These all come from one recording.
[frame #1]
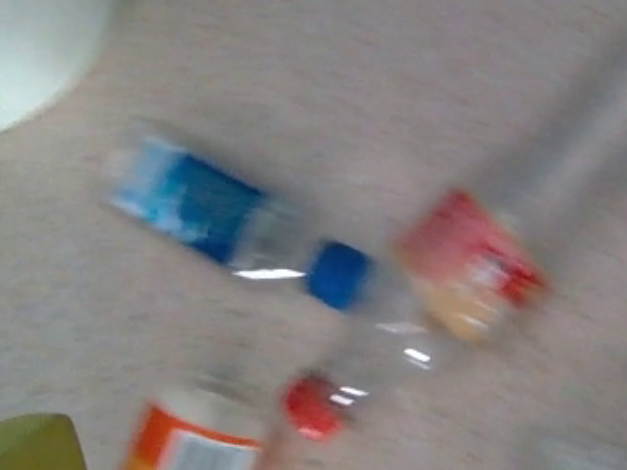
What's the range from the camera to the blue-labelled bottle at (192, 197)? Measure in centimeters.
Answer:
approx. 36.3 centimeters
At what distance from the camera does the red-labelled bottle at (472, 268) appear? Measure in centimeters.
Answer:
approx. 28.9 centimeters
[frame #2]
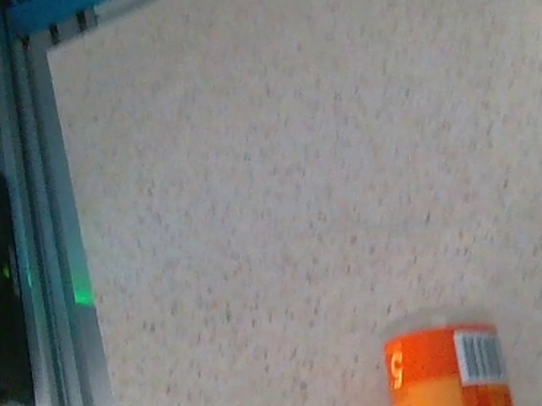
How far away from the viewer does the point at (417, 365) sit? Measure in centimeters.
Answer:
approx. 25.5 centimeters
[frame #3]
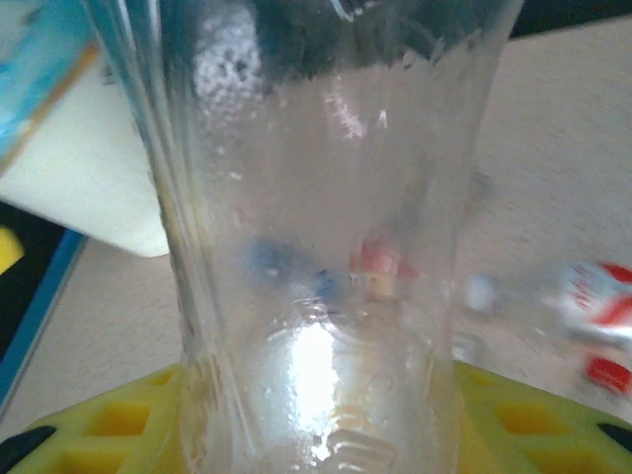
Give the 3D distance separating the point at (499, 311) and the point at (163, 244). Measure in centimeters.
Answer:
approx. 45.2 centimeters
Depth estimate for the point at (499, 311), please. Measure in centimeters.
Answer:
approx. 36.3 centimeters
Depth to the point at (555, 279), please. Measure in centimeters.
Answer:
approx. 30.2 centimeters
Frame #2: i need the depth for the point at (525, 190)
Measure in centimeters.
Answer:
approx. 34.6 centimeters
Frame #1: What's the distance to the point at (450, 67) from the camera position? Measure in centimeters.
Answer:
approx. 38.2 centimeters
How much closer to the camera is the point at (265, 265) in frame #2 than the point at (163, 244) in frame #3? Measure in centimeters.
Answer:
19.4 centimeters
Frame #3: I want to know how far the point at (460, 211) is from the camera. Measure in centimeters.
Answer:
approx. 41.4 centimeters
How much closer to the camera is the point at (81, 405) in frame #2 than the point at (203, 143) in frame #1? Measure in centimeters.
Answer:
7.2 centimeters
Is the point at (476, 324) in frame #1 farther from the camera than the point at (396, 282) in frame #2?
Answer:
no
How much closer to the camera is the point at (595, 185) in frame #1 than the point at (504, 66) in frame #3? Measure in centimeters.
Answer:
19.0 centimeters
